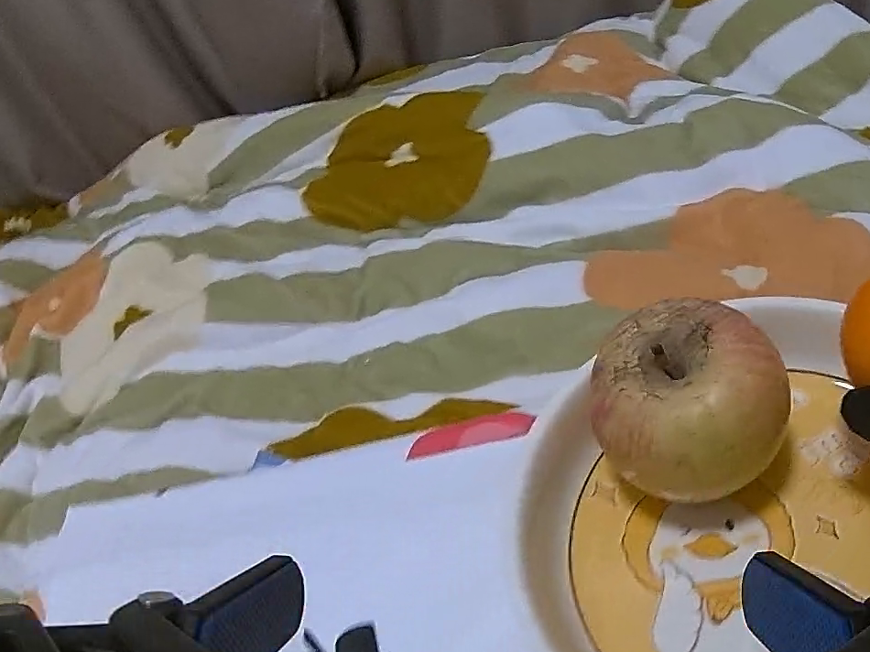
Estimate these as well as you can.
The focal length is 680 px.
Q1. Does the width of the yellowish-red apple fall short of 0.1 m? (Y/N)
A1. Y.

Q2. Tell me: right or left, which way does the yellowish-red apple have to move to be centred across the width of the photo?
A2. Left.

